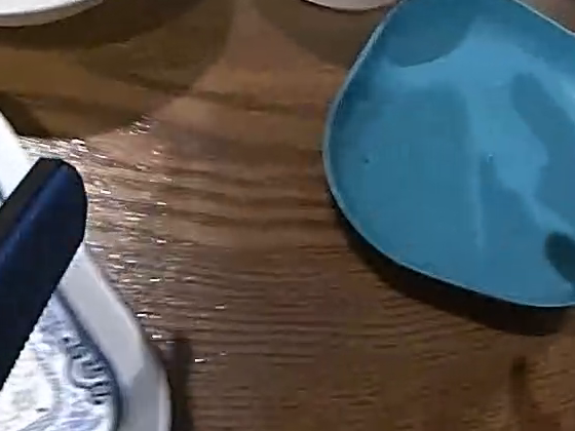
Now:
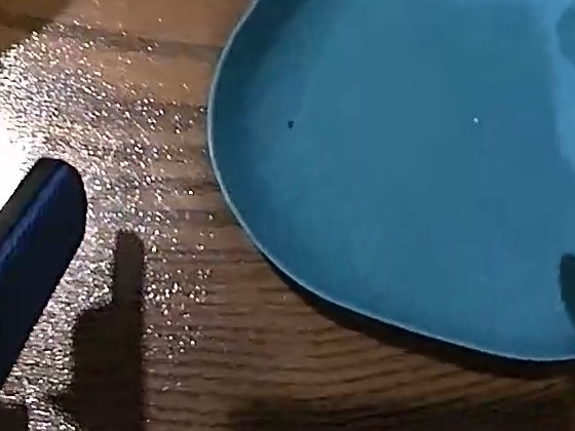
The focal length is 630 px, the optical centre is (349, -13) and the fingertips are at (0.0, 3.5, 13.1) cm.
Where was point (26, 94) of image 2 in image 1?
[173, 141]
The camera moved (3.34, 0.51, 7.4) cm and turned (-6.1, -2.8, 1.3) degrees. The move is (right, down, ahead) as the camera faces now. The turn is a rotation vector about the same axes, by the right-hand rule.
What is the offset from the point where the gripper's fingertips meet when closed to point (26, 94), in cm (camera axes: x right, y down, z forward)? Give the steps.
Match in image 1: (173, 141)
Lens distortion: too large to triangulate
Depth ≈ 14.3 cm
Right of the camera ≈ -8.2 cm
Down from the camera ≈ 2.7 cm
Offset = (right, down, depth) − fingertips = (-8.2, 2.7, 14.3) − (0.0, 3.5, 13.1) = (-8.2, -0.8, 1.2) cm
Between the fingers? no
